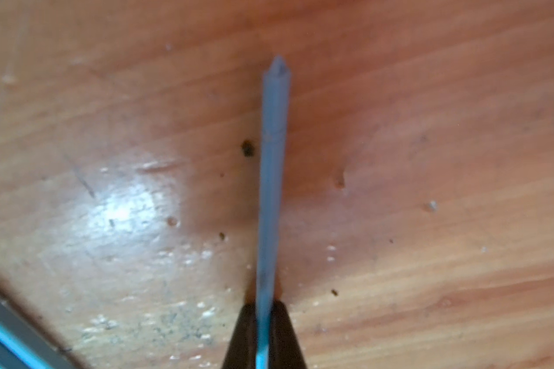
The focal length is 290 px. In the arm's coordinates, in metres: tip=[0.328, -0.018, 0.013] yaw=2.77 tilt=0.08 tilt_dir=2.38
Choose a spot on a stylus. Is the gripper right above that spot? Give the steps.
Stylus: pixel (272, 170)
Spot straight below the gripper: (266, 321)
Offset right in the picture ≈ 0.000 m
Offset up in the picture ≈ 0.054 m
Picture right, in the arm's axes = (cos(yaw), sin(yaw)) = (cos(2.77), sin(2.77)) = (-0.932, 0.363)
Picture up, in the arm's axes = (-sin(yaw), cos(yaw)) = (-0.363, -0.932)
Move = offset right × picture right + offset up × picture up = 0.000 × (-0.932, 0.363) + 0.054 × (-0.363, -0.932) = (-0.020, -0.050) m
Goal = tip + move = (0.328, -0.018) + (-0.020, -0.050) = (0.308, -0.068) m
Length of the move = √((-0.020)² + (-0.050)²) = 0.054 m
Lined up (within 0.02 m)? 0.054 ≥ 0.02, so no
